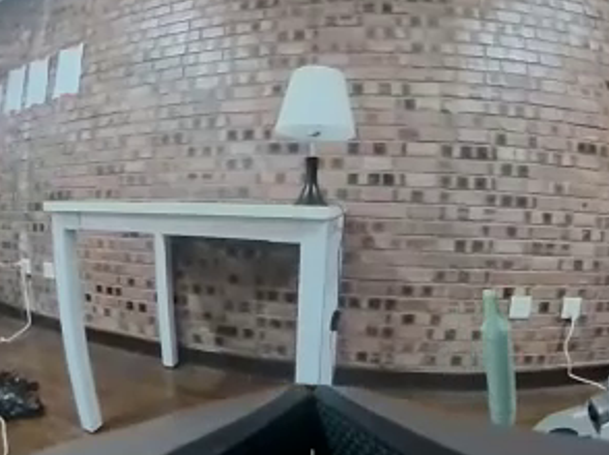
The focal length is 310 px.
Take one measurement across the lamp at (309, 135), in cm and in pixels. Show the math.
True size ≈ 19.5 cm
Endpoints: (280, 135), (353, 135)
Size in pixels = 353 − 280 = 73 px
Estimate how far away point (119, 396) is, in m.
1.054
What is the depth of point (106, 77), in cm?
135.0
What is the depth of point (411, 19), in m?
1.110
